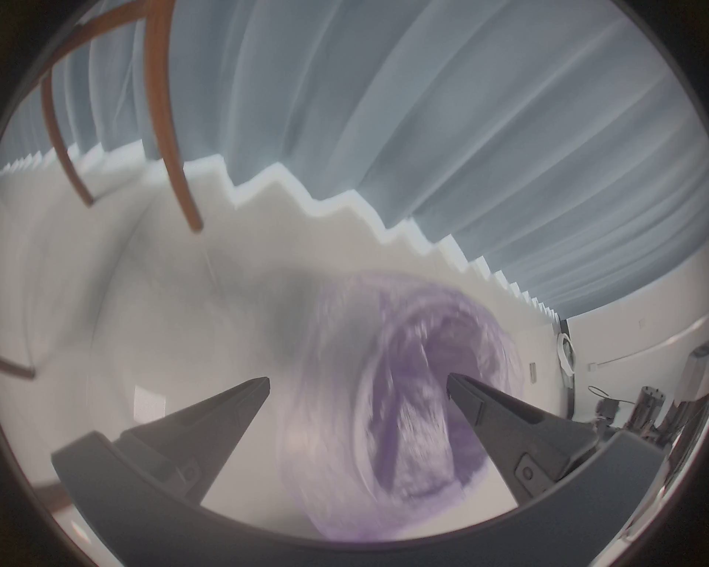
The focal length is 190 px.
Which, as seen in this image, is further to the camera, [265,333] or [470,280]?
[470,280]

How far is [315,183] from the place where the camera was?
40.1 cm

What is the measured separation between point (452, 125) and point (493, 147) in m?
0.13

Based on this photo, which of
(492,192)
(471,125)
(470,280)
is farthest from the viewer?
(470,280)

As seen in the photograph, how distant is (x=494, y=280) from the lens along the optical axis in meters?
0.78

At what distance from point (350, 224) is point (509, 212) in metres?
0.48

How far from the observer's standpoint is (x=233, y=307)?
302 millimetres

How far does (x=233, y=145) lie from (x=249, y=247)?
198 millimetres

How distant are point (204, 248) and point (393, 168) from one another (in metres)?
0.44

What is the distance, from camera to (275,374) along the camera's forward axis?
0.968ft

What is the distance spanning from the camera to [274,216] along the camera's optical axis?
40.1 cm

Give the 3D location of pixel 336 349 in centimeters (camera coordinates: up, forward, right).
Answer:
(-12.8, 36.2, -3.5)

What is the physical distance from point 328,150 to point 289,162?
137 millimetres

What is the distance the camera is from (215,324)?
0.911ft

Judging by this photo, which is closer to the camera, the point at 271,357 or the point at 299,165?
the point at 271,357

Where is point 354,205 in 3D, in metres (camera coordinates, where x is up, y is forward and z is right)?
(0.223, 0.519, 0.001)

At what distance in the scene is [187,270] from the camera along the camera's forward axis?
280 millimetres

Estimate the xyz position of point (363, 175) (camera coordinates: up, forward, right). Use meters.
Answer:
(0.277, 0.452, 0.023)

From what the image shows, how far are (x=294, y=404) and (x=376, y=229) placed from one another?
465 mm

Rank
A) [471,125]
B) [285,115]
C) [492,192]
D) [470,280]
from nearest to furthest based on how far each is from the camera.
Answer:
[471,125] < [285,115] < [492,192] < [470,280]

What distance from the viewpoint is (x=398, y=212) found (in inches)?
17.91

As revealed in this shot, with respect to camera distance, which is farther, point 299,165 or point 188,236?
point 299,165

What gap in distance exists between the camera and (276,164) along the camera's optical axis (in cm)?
41.6
